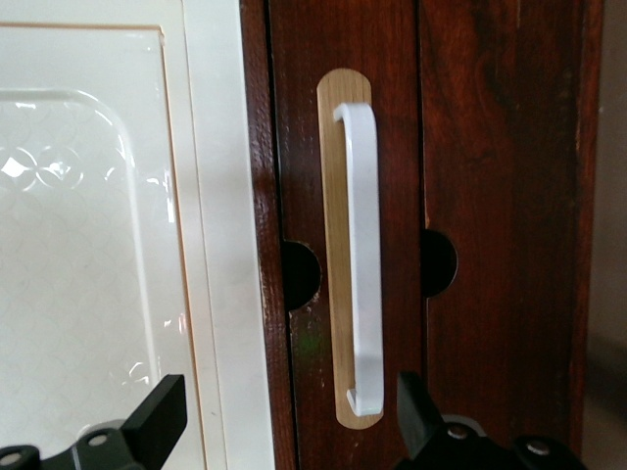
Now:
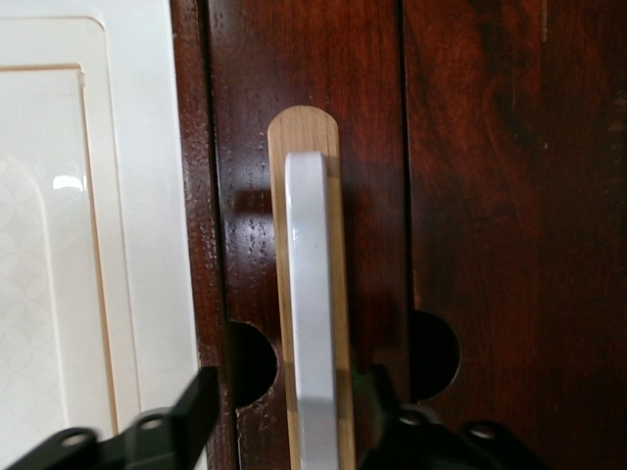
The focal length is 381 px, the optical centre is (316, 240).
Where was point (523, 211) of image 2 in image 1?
[501, 153]
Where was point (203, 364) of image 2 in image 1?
[263, 276]
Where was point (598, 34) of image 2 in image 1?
[553, 25]
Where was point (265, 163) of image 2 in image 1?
[314, 114]
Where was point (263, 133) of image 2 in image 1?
[312, 90]
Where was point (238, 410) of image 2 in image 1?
[291, 313]
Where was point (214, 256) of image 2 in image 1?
[273, 188]
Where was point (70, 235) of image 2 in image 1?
[150, 171]
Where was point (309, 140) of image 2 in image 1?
[349, 96]
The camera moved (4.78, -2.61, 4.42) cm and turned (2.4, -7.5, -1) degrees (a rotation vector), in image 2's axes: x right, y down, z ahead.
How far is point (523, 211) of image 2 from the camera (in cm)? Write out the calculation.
In image 1: (501, 153)
Lens distortion: small
Without the rotation = (501, 153) rotated by (-2.4, 7.5, 1) degrees = (567, 168)
Parallax in x = 567 − 523 = 44 px
Pixels from centre = 567 − 316 = 251 px
Depth = (focal length × move right − pixels from centre × move ahead) / parallax = (381 × 4.78 − 251 × 4.42) / 44 = (1821.18 − 1109.42) / 44 = 711.76 / 44 = 16.2 cm
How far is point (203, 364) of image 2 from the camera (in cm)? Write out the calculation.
In image 1: (263, 276)
Lens distortion: small
Without the rotation = (263, 276) rotated by (-2.4, 7.5, 1) degrees = (312, 291)
Parallax in x = 312 − 203 = 109 px
Pixels from centre = 312 − 316 = -4 px
Depth = (focal length × move right − pixels from centre × move ahead) / parallax = (381 × 4.78 − (-4) × 4.42) / 109 = (1821.18 − (-17.68)) / 109 = 1838.86 / 109 = 16.9 cm
